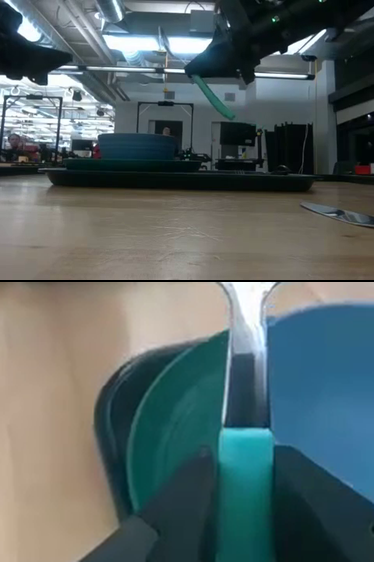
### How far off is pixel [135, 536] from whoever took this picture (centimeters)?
6.7 cm

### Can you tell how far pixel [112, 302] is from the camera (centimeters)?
45.3 cm

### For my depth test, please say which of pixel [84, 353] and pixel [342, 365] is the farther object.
pixel [84, 353]

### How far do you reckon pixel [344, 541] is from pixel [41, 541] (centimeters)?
25.2 cm

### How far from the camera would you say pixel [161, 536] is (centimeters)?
6.6 cm

